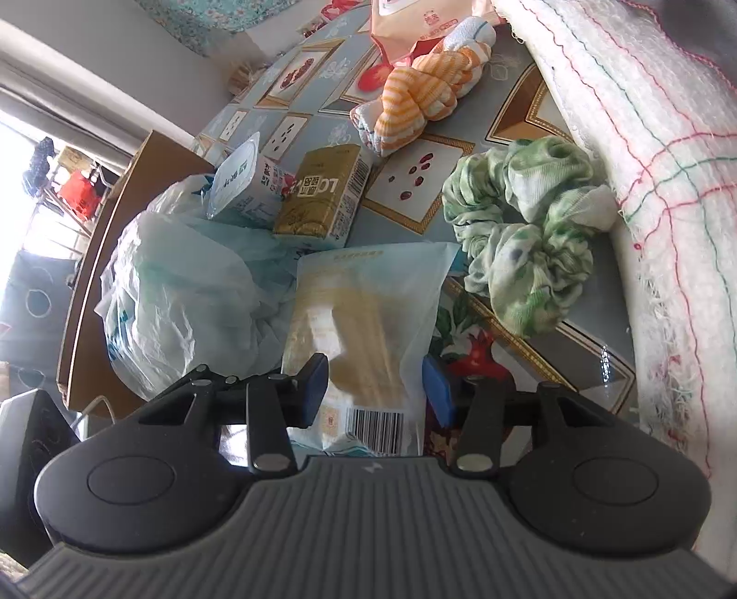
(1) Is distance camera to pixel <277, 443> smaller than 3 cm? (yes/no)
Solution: no
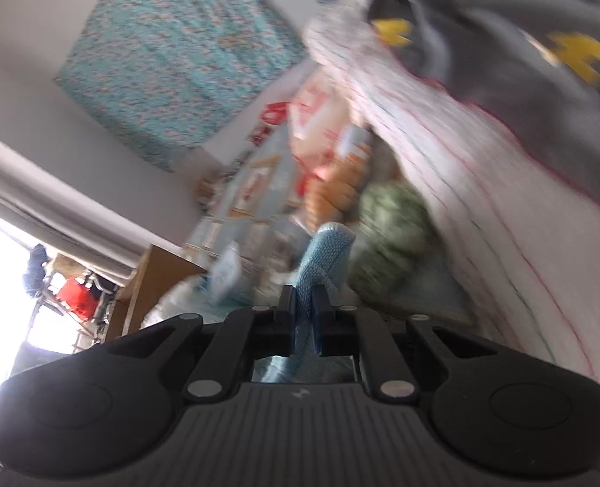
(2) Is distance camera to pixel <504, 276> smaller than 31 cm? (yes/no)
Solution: yes
